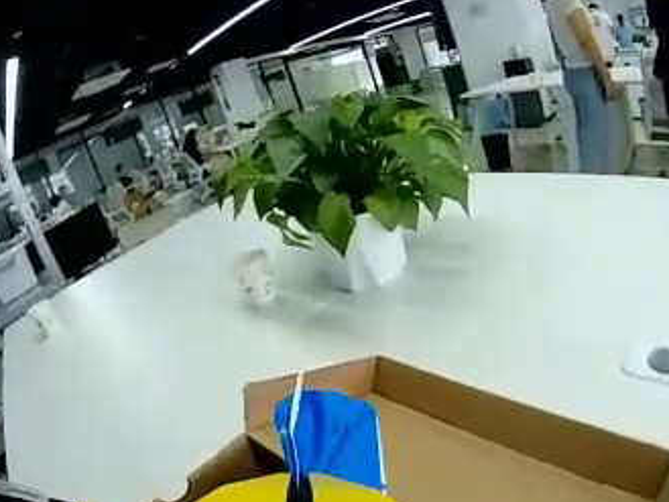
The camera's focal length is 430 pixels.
The scene depth at point (558,356) is 411 millimetres.
Of the two, point (509,251) and point (631,399), the farther is point (509,251).
From the camera's viewpoint, the closer of point (66,364) and point (419,364) is point (419,364).
Measured from the camera, point (76,88) is 4787 millimetres away.
